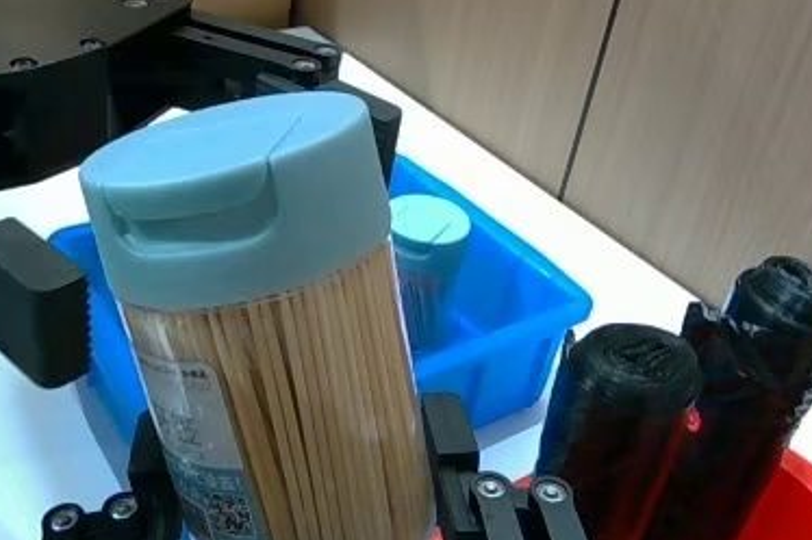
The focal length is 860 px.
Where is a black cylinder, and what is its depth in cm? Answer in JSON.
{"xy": [626, 380], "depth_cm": 25.8}
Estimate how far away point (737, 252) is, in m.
0.541
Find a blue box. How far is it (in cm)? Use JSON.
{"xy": [506, 350], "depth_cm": 41.5}
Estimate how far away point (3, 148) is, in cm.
17.0
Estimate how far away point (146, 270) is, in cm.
12.0
